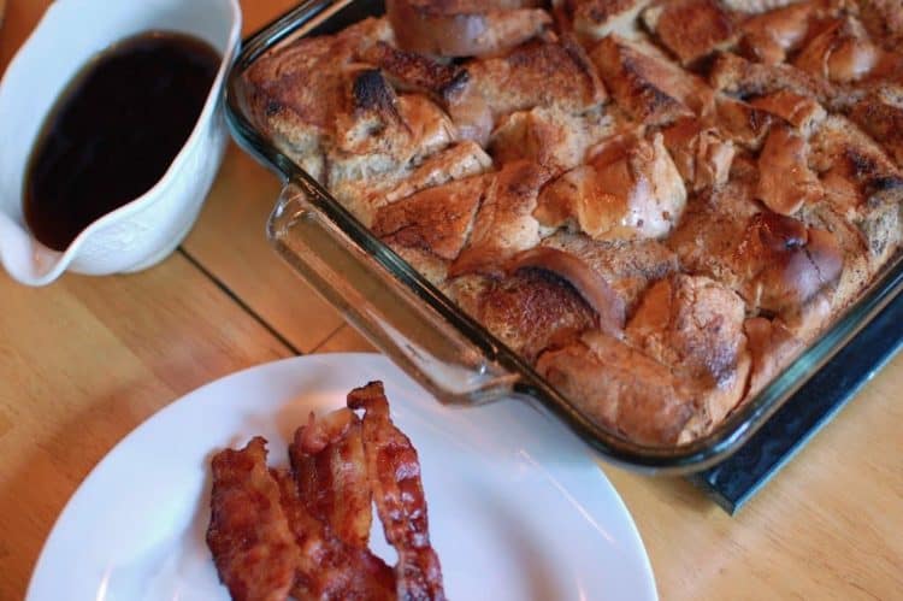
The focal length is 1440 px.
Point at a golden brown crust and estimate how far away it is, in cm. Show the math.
Position in the image: (620, 388)
Endpoints: (548, 352), (686, 422)
Span in the image = sqrt((686 - 548)**2 + (422 - 352)**2) = 155 px
Actual span ~ 4.9 cm
Depth = focal length * actual span / span in the image = 1440 * 4.9 / 155 = 45.5 cm
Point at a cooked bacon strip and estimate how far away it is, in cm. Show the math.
Position in the image: (335, 475)
Endpoints: (320, 418), (353, 546)
Span in the image = sqrt((353 - 320)**2 + (546 - 418)**2) = 132 px
Actual span ~ 4.5 cm
Depth = focal length * actual span / span in the image = 1440 * 4.5 / 132 = 49.1 cm
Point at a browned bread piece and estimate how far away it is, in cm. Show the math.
Position in the image: (756, 251)
Endpoints: (683, 219), (834, 283)
Span in the image = sqrt((834 - 683)**2 + (283 - 219)**2) = 164 px
Actual span ~ 5.5 cm
Depth = focal length * actual span / span in the image = 1440 * 5.5 / 164 = 48.3 cm
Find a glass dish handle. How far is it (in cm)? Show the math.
Position in the image: (381, 305)
Endpoints: (275, 208), (494, 399)
Span in the image = sqrt((494 - 275)**2 + (399 - 208)**2) = 291 px
Actual span ~ 9.9 cm
Depth = focal length * actual span / span in the image = 1440 * 9.9 / 291 = 49.0 cm
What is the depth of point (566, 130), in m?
0.513
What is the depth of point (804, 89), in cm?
52.0
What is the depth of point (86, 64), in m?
0.573
